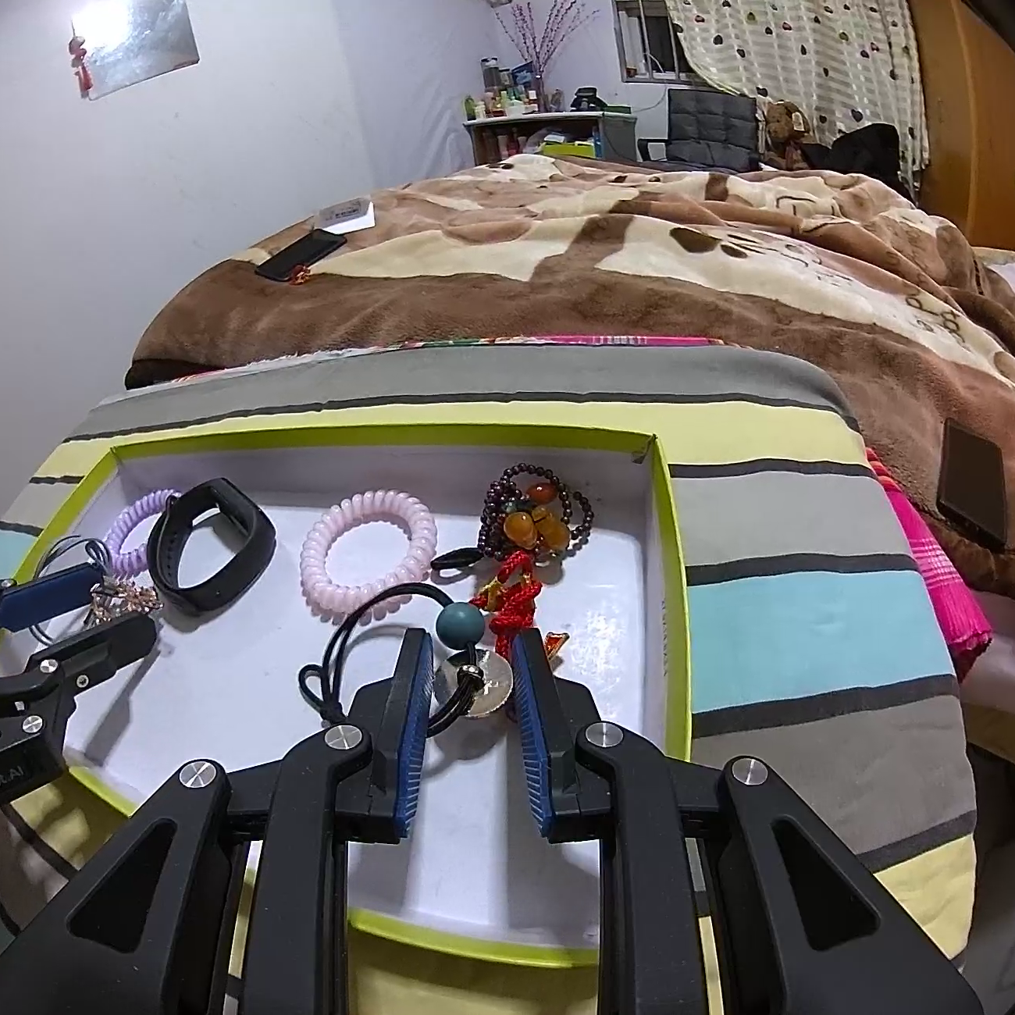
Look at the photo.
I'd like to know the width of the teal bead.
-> 0.5 inches
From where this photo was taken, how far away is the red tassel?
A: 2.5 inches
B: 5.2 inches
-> B
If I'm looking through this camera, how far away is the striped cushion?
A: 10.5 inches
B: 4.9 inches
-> B
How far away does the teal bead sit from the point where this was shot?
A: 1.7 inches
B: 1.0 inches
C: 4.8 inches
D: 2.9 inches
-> C
